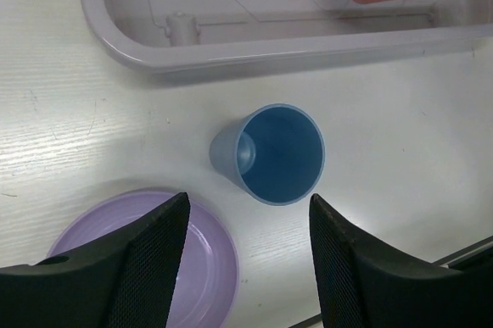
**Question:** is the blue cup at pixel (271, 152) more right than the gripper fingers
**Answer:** Yes

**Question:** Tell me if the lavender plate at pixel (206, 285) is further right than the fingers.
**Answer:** No

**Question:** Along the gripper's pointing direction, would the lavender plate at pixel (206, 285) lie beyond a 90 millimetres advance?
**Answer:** No

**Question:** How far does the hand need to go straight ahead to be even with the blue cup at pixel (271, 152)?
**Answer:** The blue cup at pixel (271, 152) is 171 millimetres ahead.

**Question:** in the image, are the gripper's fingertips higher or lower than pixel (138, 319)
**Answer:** In the image, the gripper's fingertips appear higher than pixel (138, 319).

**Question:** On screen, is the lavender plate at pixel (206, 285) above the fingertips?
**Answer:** No.

